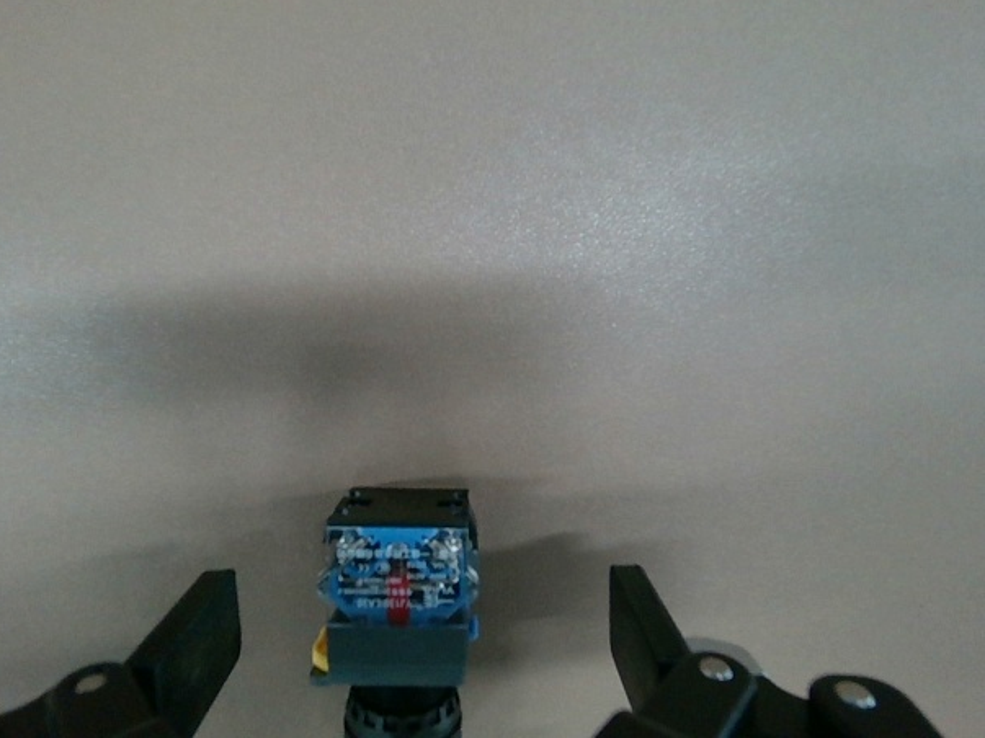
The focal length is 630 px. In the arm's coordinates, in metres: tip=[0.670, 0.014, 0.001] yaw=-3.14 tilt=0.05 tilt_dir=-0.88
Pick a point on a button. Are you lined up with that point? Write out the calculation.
Button: pixel (399, 582)
Going straight down, the gripper lands at: (424, 578)
Error right in the image ~ -0.004 m
Error up in the image ~ 0.006 m
Image right, in the arm's axes = (cos(yaw), sin(yaw)) = (cos(-3.14), sin(-3.14)) = (-1.000, -0.002)
Image up, in the arm's axes = (-sin(yaw), cos(yaw)) = (0.002, -1.000)
Move = error right * image right + error up * image up = -0.004 * (-1.000, -0.002) + 0.006 * (0.002, -1.000) = (0.004, -0.006) m
New position = tip + move = (0.670, 0.014) + (0.004, -0.006) = (0.674, 0.008) m
Length of the move = sqrt(0.004**2 + (-0.006)**2) = 0.007 m
Lined up (within 0.02 m)? 0.007 < 0.02, so yes
